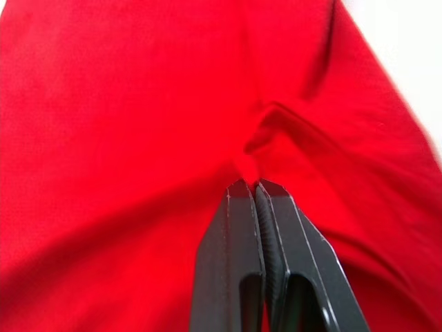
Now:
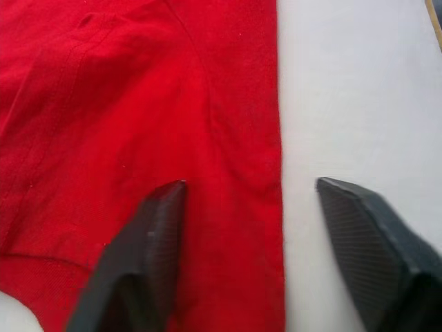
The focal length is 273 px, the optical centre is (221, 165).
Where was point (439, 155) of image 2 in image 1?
out of view
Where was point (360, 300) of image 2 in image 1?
on the gripper
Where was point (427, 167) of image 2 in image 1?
out of view
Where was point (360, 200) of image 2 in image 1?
on the gripper
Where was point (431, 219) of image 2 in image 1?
out of view
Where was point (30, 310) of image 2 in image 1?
out of view
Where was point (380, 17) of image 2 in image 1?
out of view
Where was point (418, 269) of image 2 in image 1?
on the gripper
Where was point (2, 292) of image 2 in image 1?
out of view
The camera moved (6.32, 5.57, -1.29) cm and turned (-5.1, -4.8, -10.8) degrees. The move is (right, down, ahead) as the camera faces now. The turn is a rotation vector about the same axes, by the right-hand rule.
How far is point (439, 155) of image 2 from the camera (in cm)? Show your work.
In image 1: out of view, so can't triangulate
Depth ≈ 9.9 cm
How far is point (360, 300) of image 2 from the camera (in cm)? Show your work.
In image 1: it moves with the camera, so can't triangulate
Depth ≈ 7.1 cm
